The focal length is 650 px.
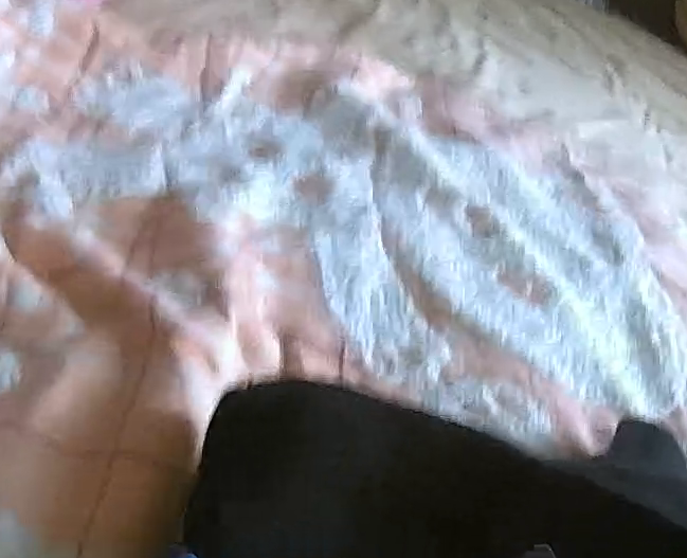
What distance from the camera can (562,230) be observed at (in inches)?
14.73

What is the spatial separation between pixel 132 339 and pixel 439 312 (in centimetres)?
13.0

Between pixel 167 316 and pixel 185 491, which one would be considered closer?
pixel 185 491

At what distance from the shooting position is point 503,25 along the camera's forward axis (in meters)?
0.864

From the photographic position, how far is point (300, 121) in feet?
1.209

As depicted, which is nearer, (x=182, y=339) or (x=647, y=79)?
(x=182, y=339)

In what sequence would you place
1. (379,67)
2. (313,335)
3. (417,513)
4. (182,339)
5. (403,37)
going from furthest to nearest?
1. (403,37)
2. (379,67)
3. (313,335)
4. (182,339)
5. (417,513)

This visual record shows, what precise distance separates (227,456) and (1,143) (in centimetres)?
21.2

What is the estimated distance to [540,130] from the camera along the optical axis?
1.708 feet

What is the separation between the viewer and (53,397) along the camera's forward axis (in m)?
0.168

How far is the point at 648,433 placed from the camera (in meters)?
0.215

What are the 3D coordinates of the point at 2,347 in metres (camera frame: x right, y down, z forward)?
(-0.102, 0.017, 0.177)

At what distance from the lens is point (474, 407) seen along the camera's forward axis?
0.747 ft

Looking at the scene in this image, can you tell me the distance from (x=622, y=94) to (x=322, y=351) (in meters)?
0.737

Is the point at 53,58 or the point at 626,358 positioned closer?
the point at 626,358

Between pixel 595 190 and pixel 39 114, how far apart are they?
14.40 inches

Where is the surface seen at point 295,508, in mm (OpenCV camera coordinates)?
(-11, 51, 141)

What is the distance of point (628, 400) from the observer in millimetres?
268

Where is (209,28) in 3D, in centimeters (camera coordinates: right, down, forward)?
(-10.6, -20.4, 49.0)

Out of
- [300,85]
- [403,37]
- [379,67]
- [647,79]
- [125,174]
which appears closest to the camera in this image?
[125,174]

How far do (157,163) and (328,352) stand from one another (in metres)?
0.131

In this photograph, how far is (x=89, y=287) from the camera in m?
0.203

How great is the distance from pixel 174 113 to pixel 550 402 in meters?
0.240
